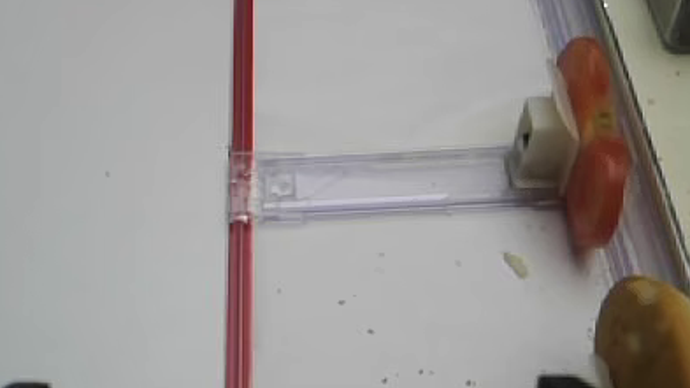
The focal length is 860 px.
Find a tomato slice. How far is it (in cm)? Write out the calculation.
Position in the image: (599, 174)
Endpoints: (583, 251), (605, 137)
Size in pixels = √((605 - 583)² + (251 - 137)²) = 116 px
Physical size ≈ 4.9 cm
Depth = focal length · physical size / size in pixels = 860 · 4.9 / 116 = 36.3 cm
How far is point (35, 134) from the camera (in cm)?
43.9
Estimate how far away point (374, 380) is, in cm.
35.5
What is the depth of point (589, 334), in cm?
36.0
